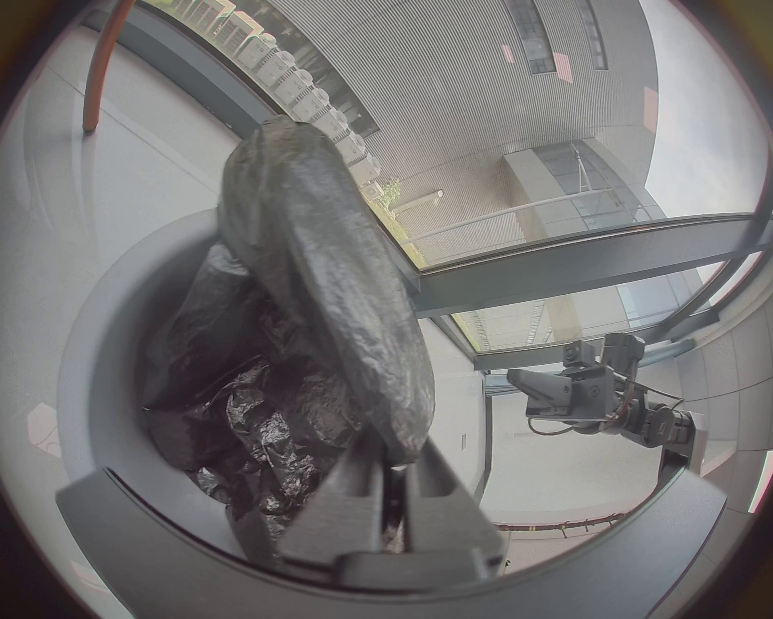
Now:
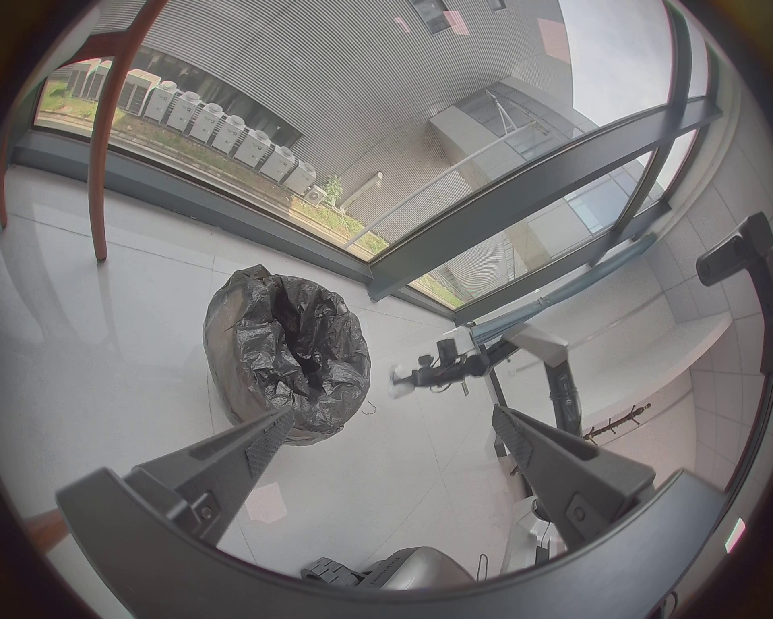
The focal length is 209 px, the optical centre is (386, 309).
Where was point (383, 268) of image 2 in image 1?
[431, 284]
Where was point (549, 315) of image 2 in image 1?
hidden
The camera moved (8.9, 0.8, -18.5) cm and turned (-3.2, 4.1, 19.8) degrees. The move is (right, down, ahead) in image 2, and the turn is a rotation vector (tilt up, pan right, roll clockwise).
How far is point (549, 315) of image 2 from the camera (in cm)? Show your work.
In image 1: hidden, so can't triangulate
Estimated depth ≈ 239.0 cm
